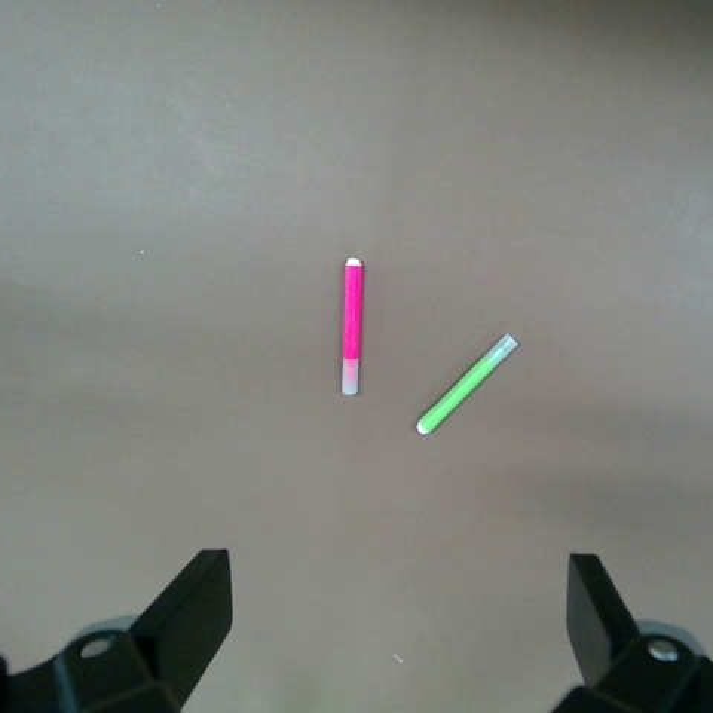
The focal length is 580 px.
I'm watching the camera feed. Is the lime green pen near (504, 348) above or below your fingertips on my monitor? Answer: In the picture, the lime green pen near (504, 348) is above the fingertips.
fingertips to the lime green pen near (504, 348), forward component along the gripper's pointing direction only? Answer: The lime green pen near (504, 348): 40.9 centimeters.
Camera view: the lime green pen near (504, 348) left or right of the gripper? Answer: My answer: right.
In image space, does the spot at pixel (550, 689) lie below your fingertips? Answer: Yes.
